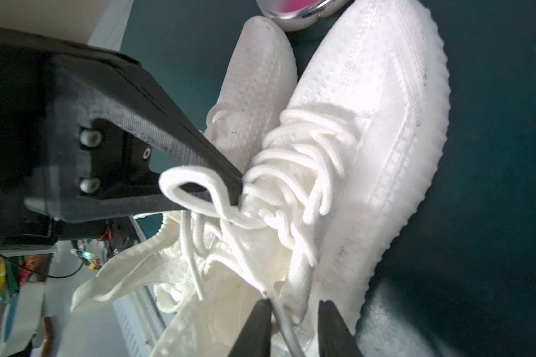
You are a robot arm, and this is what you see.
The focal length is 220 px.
the shoe located at (260, 77) depth (from camera) ... 16.9 centimetres
the shoe located at (260, 77) left/right of gripper ... Left
vertical end effector jog to the shoe located at (260, 77) in wrist frame ... Up 8.6 centimetres
